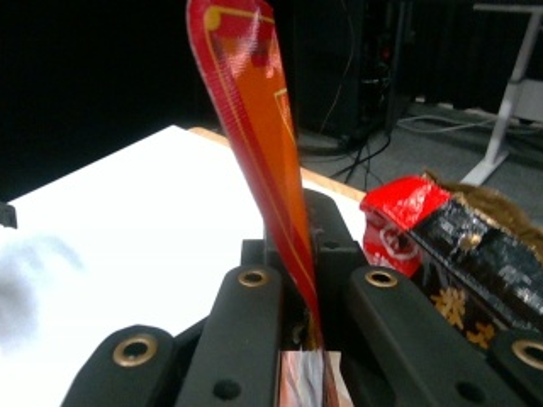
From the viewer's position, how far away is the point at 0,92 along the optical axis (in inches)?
42.30

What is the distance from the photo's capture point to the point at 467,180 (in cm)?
157.8

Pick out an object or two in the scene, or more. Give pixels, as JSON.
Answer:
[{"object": "bag", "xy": [260, 144]}]

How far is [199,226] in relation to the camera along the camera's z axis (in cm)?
52.4

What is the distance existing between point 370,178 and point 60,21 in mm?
1333

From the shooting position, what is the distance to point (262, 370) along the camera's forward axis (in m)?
0.051

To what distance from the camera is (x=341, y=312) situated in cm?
7.9

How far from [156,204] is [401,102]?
1.732 meters

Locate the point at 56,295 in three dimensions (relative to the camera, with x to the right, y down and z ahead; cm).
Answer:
(-26.3, 11.3, 44.0)

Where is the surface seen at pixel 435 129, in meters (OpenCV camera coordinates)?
(0.863, -0.391, 1.975)

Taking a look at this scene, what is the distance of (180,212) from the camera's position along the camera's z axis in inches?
21.79

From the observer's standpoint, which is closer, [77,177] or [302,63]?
[77,177]

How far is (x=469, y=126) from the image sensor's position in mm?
1972

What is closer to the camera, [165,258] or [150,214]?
[165,258]

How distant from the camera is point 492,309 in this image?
171 millimetres

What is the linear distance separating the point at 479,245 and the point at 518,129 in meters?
2.113

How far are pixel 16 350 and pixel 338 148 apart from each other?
5.576 feet

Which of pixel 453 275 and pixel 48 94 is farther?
pixel 48 94
